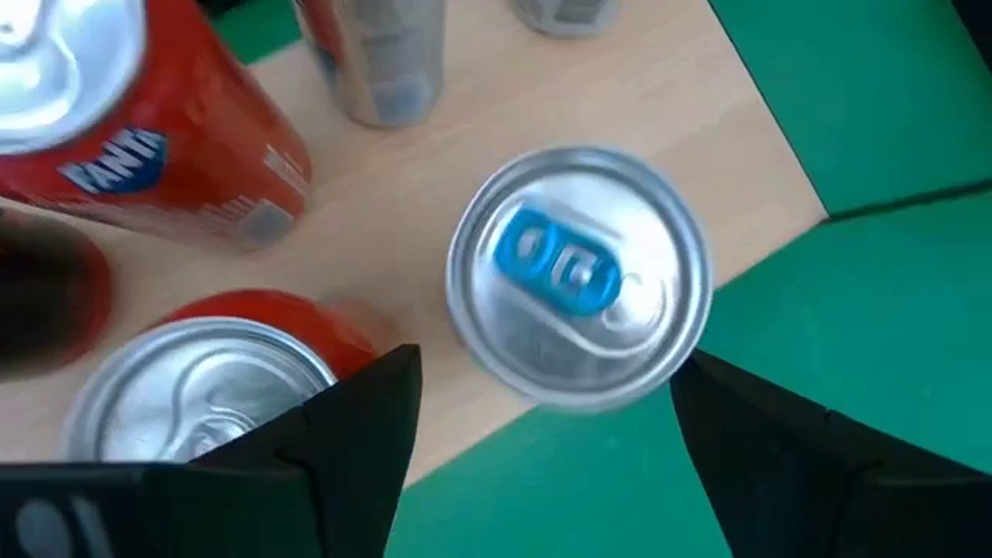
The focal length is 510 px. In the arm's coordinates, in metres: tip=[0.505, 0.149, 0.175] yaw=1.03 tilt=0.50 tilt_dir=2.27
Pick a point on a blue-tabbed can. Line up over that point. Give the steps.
Blue-tabbed can: at (578, 278)
Where the gripper would land: (547, 367)
Offset right in the picture ≈ 0.004 m
Offset up in the picture ≈ 0.019 m
Picture right, in the arm's axes = (cos(yaw), sin(yaw)) = (cos(1.03), sin(1.03)) = (0.515, 0.857)
Picture up, in the arm's axes = (-sin(yaw), cos(yaw)) = (-0.857, 0.515)
Move = offset right × picture right + offset up × picture up = 0.004 × (0.515, 0.857) + 0.019 × (-0.857, 0.515) = (-0.014, 0.013) m
Goal = tip + move = (0.505, 0.149) + (-0.014, 0.013) = (0.491, 0.162) m
Length of the move = √((-0.014)² + 0.013²) = 0.019 m
Lined up to begin with (within 0.02 m)? 0.019 < 0.02, so yes
